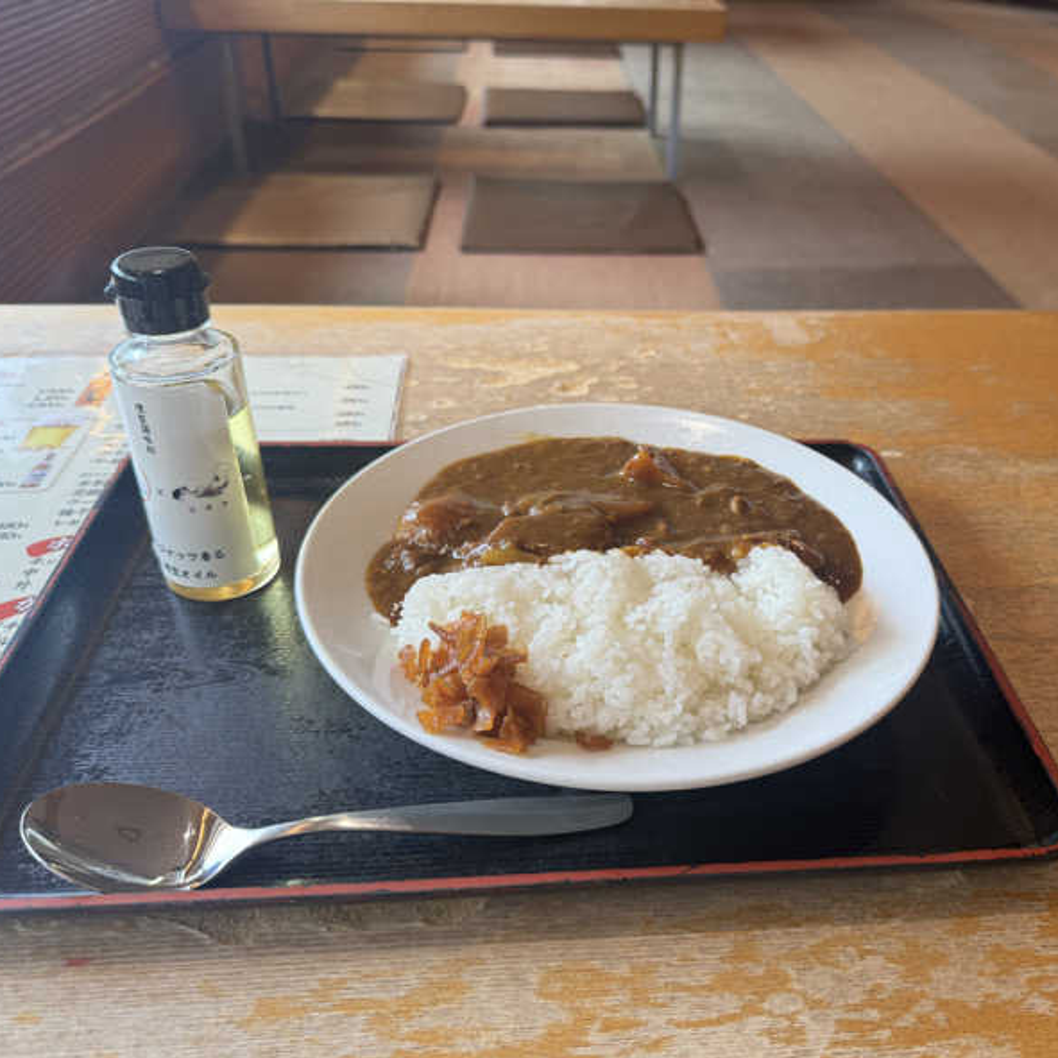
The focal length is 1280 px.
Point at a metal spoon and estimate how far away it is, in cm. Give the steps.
Position in the image: (204, 842)
Edge pixels: (27, 842), (629, 810)
Span in the image = √((629 − 27)² + (842 − 810)²) = 603 px
Real span ≈ 18.6 cm
Depth = focal length × real span / span in the image = 1280 × 18.6 / 603 = 39.5 cm
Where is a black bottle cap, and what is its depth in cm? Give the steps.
Position in the image: (160, 290)
Edge pixels: (111, 274), (208, 307)
Span in the image = √((208 − 111)² + (307 − 274)²) = 102 px
Real span ≈ 3.4 cm
Depth = focal length × real span / span in the image = 1280 × 3.4 / 102 = 42.7 cm
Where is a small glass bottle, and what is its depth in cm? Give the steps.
Position in the image: (188, 430)
Edge pixels: (145, 247), (228, 598)
Span in the image = √((228 − 145)² + (598 − 247)²) = 361 px
Real span ≈ 13.3 cm
Depth = focal length × real span / span in the image = 1280 × 13.3 / 361 = 47.2 cm
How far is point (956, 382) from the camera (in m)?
0.708
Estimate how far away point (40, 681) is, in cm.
45.8
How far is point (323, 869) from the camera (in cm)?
39.3
